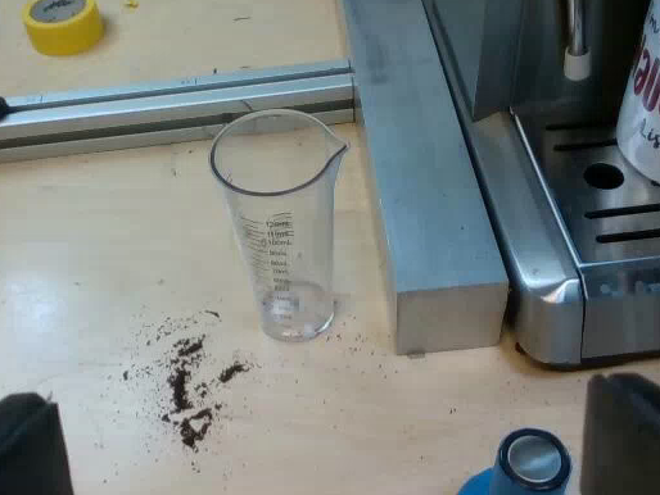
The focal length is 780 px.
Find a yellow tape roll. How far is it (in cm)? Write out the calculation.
Location: (64, 25)
Edges: (28, 33), (98, 10)
Size in the image = √((98 − 28)² + (33 − 10)²) = 74 px
True size ≈ 5.4 cm
Distance = focal length × true size / size in the image = 780 × 5.4 / 74 = 56.9 cm
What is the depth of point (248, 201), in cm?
32.0
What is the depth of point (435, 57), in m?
0.467
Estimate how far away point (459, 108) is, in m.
0.437
